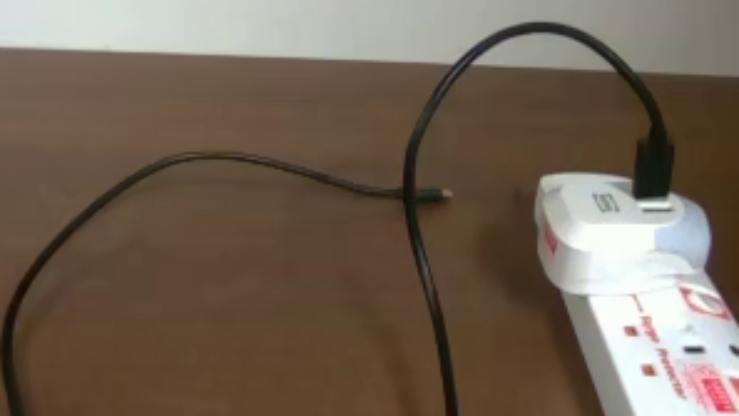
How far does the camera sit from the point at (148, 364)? 0.344 metres.
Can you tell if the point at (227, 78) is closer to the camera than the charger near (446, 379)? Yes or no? No.
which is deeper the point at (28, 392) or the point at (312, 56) The point at (312, 56).
